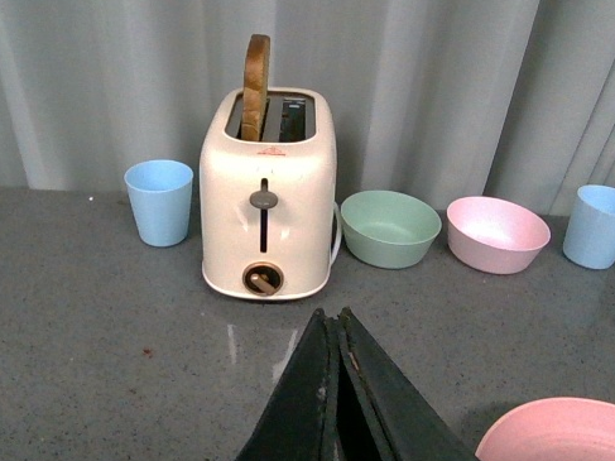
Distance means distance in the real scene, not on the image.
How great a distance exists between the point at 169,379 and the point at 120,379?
0.137 ft

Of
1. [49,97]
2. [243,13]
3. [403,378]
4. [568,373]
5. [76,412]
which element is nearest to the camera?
[403,378]

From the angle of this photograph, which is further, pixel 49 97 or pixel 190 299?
pixel 49 97

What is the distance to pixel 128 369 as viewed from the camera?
43.5cm

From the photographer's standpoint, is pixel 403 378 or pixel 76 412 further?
pixel 76 412

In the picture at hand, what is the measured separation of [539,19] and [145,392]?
0.590 m

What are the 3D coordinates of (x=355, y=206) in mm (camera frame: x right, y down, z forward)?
(61, -31, 649)

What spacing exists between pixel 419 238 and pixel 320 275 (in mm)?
175

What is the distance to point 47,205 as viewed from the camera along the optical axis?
0.658 metres

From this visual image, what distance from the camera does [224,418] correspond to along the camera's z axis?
0.401m

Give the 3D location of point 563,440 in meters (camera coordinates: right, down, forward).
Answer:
(0.195, 0.159, 0.394)

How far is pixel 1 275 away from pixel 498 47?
0.605 m

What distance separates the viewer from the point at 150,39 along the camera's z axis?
0.567m

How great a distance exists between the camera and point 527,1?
0.547 m

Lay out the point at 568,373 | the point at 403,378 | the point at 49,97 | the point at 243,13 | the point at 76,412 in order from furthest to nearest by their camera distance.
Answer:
the point at 49,97, the point at 243,13, the point at 568,373, the point at 76,412, the point at 403,378

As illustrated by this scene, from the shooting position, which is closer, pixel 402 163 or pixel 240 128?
pixel 240 128

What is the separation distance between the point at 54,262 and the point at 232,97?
27.7 centimetres

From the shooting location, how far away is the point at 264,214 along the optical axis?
44.4 cm

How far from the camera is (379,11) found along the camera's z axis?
0.571m

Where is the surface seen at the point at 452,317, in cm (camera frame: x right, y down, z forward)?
(14.9, 8.9, 52.8)

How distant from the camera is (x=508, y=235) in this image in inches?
25.36

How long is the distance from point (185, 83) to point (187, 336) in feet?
1.066

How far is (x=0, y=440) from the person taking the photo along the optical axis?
14.47 inches
